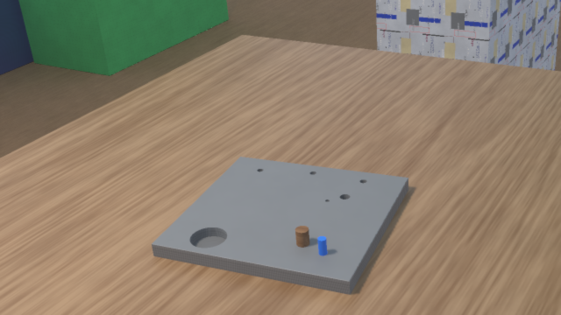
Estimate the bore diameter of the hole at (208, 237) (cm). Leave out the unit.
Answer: 3.6
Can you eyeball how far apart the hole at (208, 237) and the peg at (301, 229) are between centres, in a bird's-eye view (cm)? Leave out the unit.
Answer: 9.2
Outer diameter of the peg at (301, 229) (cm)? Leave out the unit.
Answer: 1.2
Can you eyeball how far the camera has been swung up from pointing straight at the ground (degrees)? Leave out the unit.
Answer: 63
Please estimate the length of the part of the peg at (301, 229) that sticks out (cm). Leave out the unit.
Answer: 1.6
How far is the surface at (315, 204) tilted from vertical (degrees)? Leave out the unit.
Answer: 90
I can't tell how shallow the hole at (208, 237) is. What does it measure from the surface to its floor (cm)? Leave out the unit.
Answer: 1.0
